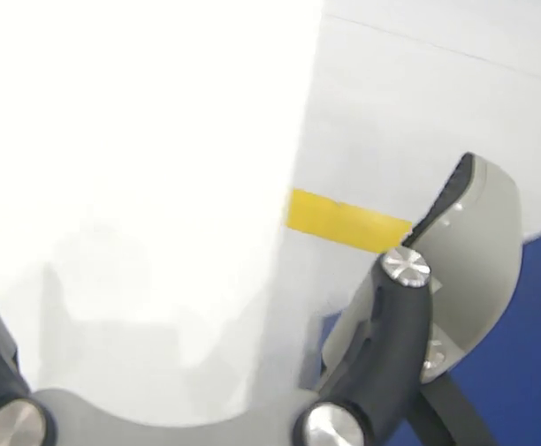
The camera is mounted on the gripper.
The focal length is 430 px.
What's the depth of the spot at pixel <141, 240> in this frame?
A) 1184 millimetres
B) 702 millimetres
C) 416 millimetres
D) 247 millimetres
D)
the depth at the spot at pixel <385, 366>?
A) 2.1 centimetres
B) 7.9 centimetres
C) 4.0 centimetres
B)
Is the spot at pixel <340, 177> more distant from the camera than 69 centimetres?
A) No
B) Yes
B)
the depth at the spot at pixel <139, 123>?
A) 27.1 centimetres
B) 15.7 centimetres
A)
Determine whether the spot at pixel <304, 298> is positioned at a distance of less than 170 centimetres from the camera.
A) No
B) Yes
B)
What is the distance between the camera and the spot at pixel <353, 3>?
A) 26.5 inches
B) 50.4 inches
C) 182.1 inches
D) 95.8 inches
B)
